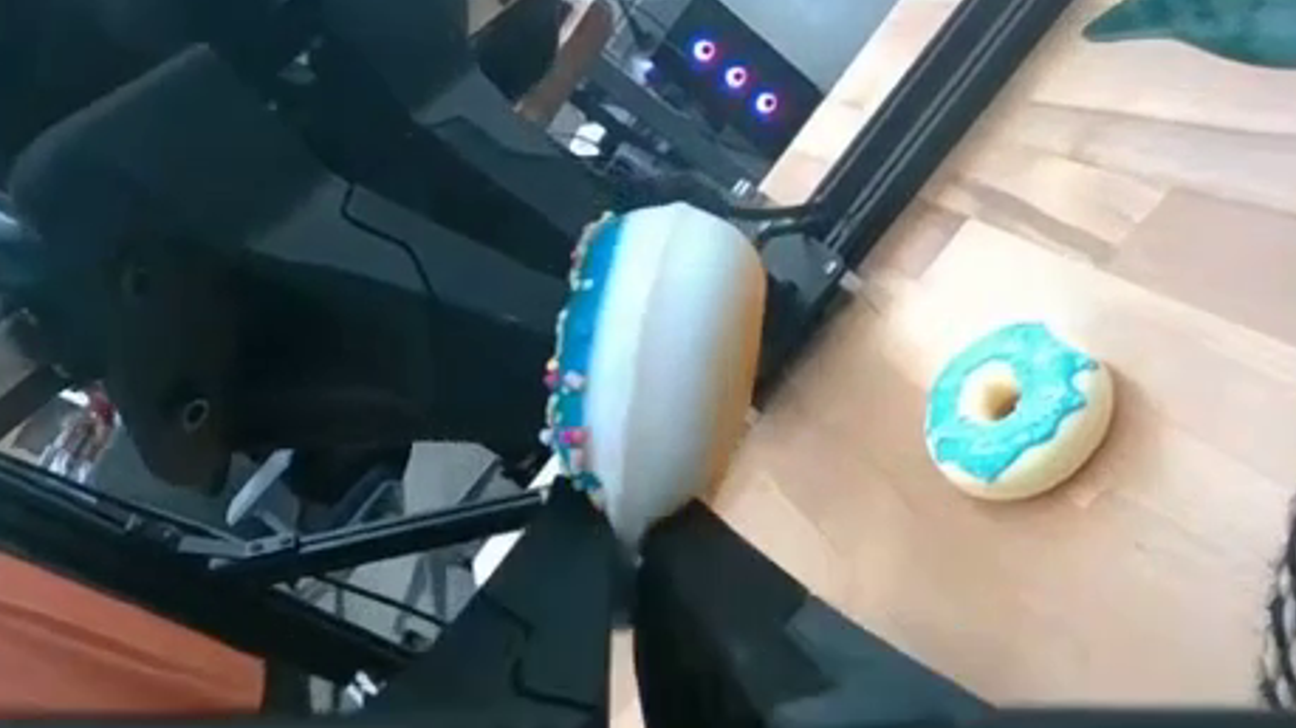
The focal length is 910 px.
Q: Would the claim that the teal donut located at column 978, row 444 is smaller than the cream-white donut located at column 656, row 354 be incorrect for the real objects?
A: Yes
Q: Which way, left or right in the camera's view, would the cream-white donut located at column 656, row 354 move if kicked on the side turned toward the teal donut located at column 978, row 444?
A: Left
Q: After mirroring the image top-to-bottom, is the teal donut located at column 978, row 444 on the right or left side?
A: Right
Q: Tap the cream-white donut located at column 656, row 354 on its left side, camera view. Does the cream-white donut located at column 656, row 354 end up farther or closer, relative to the small blue-iced donut located at column 1020, row 393?
A: Closer
Q: Suppose one were moved onto the camera's line of sight to the other, both keeping their distances. Which of the cream-white donut located at column 656, row 354 or the small blue-iced donut located at column 1020, row 393 would be blocked?
A: The small blue-iced donut
Q: If an opening were sized for the cream-white donut located at column 656, row 354 but the teal donut located at column 978, row 444 needed to pass through, would it be too wide or too narrow?
A: Too narrow
